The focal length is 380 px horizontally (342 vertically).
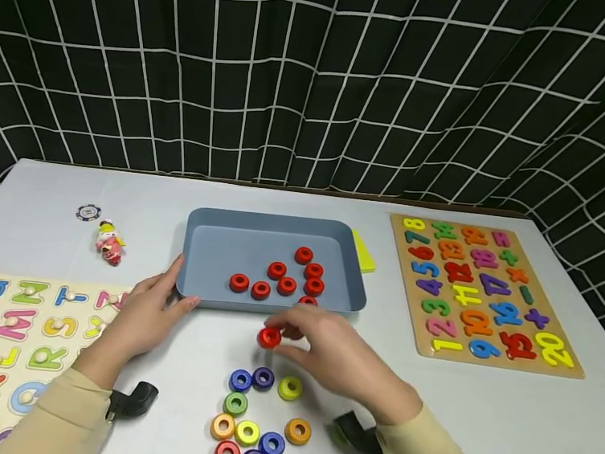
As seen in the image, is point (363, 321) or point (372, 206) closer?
point (363, 321)

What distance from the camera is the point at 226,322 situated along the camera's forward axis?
524 millimetres

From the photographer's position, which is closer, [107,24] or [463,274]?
[107,24]

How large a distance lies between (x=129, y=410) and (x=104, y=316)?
0.14 metres

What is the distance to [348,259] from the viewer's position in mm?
647

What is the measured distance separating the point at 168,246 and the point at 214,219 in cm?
9.3

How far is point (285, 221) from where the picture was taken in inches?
26.16

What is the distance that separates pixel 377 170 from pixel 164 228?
39.5 cm

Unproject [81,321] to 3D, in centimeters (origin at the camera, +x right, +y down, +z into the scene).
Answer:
(-28.8, 13.9, 46.1)

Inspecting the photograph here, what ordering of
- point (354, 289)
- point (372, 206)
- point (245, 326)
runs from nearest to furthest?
point (245, 326)
point (354, 289)
point (372, 206)

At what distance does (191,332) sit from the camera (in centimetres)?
50.0

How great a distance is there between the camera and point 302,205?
2.350 ft

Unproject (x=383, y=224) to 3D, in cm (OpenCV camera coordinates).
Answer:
(14.3, -0.5, 72.2)

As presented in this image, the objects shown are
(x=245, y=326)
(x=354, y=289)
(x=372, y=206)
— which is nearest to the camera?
(x=245, y=326)

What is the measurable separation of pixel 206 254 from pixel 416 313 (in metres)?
0.33

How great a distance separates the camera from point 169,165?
0.69m

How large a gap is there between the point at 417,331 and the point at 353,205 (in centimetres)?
28.0

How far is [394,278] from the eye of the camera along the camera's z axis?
2.111ft

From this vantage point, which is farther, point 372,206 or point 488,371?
point 372,206

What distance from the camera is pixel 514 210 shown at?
84.8cm

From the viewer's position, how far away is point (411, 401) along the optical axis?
368 millimetres

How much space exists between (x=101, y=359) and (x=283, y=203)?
1.397 feet

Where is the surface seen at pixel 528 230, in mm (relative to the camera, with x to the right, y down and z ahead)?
(417, 8, 797)
